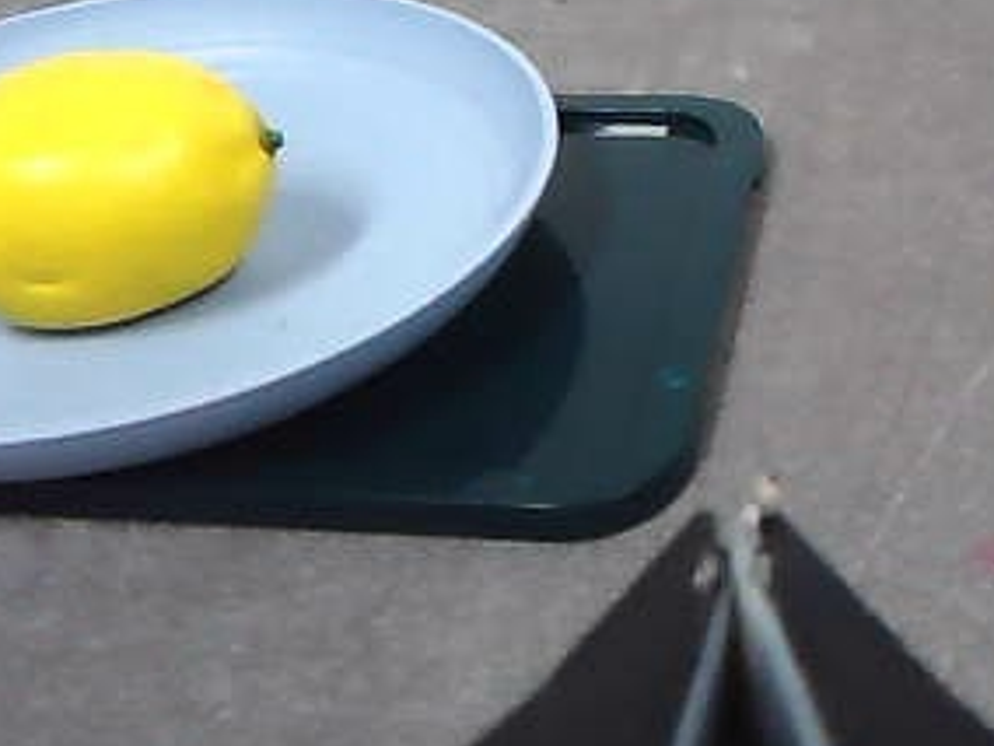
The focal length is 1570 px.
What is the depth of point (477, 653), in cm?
28.1
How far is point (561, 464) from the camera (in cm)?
31.2
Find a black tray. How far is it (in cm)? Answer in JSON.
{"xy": [547, 418], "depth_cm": 32.6}
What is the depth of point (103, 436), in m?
0.29
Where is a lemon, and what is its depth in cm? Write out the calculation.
Position in the image: (89, 190)
Endpoints: (84, 54), (84, 327)
Size in the image = 327 - 54 = 273 px
Physical size ≈ 5.8 cm
Depth = focal length · physical size / size in the image = 1570 · 5.8 / 273 = 33.4 cm
